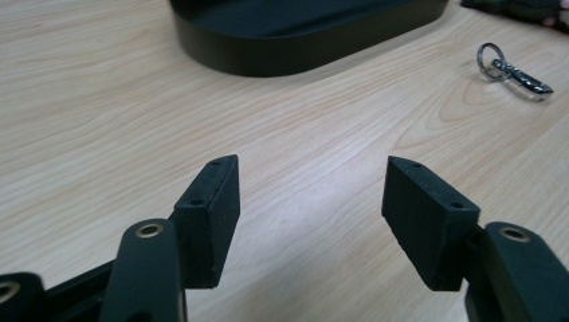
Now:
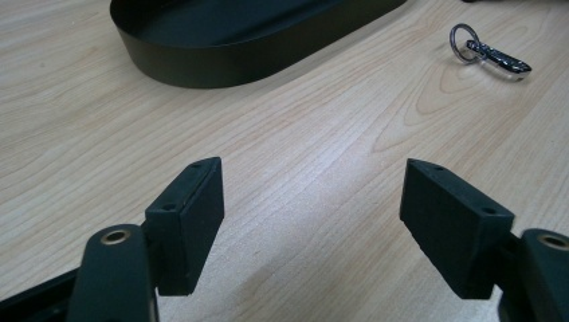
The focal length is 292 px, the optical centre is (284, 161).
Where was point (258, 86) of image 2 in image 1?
[293, 79]
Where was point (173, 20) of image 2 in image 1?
[219, 13]
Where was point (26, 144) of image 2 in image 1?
[83, 106]
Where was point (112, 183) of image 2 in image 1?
[157, 147]
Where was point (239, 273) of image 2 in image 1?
[266, 236]
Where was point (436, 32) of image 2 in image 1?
[465, 50]
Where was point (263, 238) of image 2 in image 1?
[290, 209]
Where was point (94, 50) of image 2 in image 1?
[146, 32]
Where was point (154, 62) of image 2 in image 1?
[203, 47]
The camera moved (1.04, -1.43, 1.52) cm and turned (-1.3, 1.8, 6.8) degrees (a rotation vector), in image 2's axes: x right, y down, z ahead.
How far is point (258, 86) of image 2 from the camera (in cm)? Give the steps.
Match in image 1: (293, 79)
Lens distortion: small
Without the rotation = (293, 79) rotated by (1.3, -1.8, -6.8) degrees = (274, 72)
Shift in x = 274 - 258 = 16 px
Pixels from centre = 274 - 284 = -10 px
Depth = (focal length * move right - pixels from centre * move ahead) / shift = (292 * 1.04 - (-10) * 1.52) / 16 = (303.68 - (-15.2)) / 16 = 318.88 / 16 = 19.9 cm
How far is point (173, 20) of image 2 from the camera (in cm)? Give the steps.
Match in image 1: (219, 13)
Lens distortion: small
Without the rotation = (219, 13) rotated by (1.3, -1.8, -6.8) degrees = (191, 13)
Shift in x = 191 - 173 = 18 px
Pixels from centre = 191 - 284 = -93 px
Depth = (focal length * move right - pixels from centre * move ahead) / shift = (292 * 1.04 - (-93) * 1.52) / 18 = (303.68 - (-141.36)) / 18 = 445.04 / 18 = 24.7 cm
